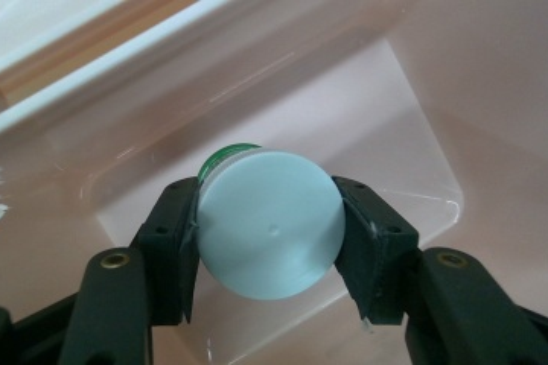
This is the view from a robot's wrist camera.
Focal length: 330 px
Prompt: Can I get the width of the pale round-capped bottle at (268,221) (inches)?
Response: approx. 1.6 inches

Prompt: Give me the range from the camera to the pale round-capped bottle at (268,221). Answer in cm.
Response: approx. 8.8 centimetres

